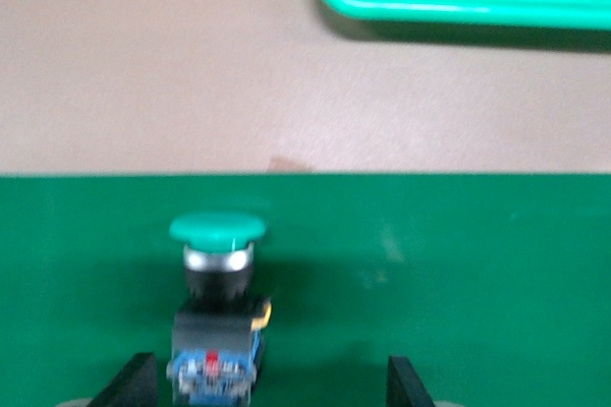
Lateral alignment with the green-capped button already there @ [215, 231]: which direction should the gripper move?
left
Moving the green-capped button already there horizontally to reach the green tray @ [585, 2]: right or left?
right
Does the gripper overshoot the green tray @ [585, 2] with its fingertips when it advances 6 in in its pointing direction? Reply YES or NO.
YES
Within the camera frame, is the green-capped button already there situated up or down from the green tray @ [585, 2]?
down
